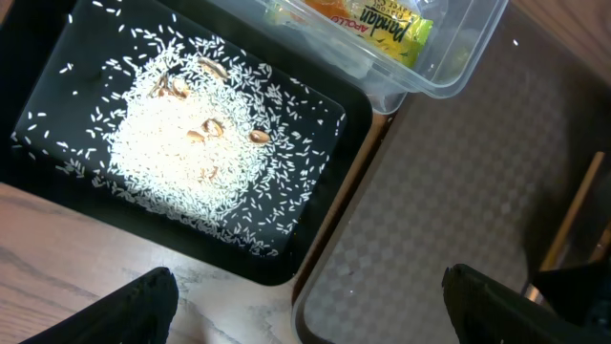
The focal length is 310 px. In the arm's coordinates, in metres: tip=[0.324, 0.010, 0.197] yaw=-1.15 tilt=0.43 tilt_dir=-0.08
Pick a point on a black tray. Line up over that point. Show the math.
Black tray: at (36, 19)
Spot straight below the gripper: (259, 191)
Offset right in the picture ≈ -0.168 m
Offset up in the picture ≈ 0.136 m
Picture right, in the arm's axes = (cos(yaw), sin(yaw)) = (cos(-1.15), sin(-1.15)) = (0.408, -0.913)
Picture up, in the arm's axes = (-sin(yaw), cos(yaw)) = (0.913, 0.408)
Move = offset right · picture right + offset up · picture up = -0.168 · (0.408, -0.913) + 0.136 · (0.913, 0.408) = (0.056, 0.209) m
Target = tip + move = (0.324, 0.010) + (0.056, 0.209) = (0.380, 0.219) m
Distance to move = √(0.056² + 0.209²) = 0.216 m
Lined up before moving (within 0.02 m)? 0.216 ≥ 0.02, so no
